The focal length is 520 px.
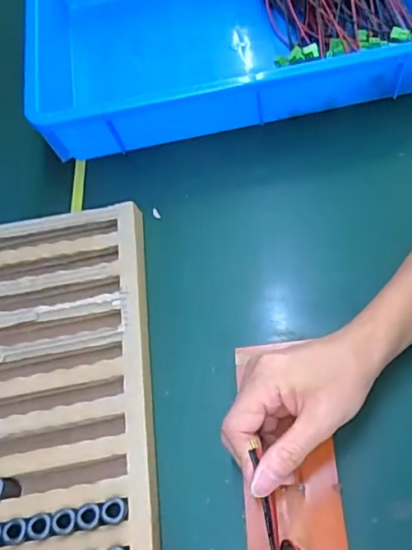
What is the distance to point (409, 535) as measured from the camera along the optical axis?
0.354 m

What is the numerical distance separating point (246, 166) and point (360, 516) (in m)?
0.342

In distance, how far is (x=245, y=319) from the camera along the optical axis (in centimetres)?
46.0

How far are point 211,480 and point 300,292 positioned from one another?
17.5 centimetres

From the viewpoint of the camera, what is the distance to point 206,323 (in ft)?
1.513

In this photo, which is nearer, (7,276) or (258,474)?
(258,474)

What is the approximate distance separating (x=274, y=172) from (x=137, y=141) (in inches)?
5.56

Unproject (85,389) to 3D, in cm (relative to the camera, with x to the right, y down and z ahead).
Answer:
(-9.5, 9.5, 44.6)

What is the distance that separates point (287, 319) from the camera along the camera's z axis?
452 millimetres

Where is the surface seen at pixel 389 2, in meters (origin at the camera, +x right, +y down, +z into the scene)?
(0.206, -0.304, 0.559)

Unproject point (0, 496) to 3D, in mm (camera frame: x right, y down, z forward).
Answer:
(-145, 161, 401)

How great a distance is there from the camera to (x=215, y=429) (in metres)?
0.420

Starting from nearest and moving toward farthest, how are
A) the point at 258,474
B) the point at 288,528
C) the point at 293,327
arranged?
the point at 258,474 → the point at 288,528 → the point at 293,327

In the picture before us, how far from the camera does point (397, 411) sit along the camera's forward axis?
38.6cm

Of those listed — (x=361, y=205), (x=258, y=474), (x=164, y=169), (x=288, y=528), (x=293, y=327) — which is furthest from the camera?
(x=164, y=169)

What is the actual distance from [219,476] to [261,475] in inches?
3.33

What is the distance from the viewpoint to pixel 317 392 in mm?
335

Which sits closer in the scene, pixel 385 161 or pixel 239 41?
pixel 385 161

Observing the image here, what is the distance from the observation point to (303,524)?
1.209 feet

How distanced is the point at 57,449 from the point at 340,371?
0.225m

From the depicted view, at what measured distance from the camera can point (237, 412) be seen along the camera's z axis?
1.108 ft

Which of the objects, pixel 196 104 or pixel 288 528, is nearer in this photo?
pixel 288 528

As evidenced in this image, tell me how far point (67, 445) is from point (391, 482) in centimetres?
24.9
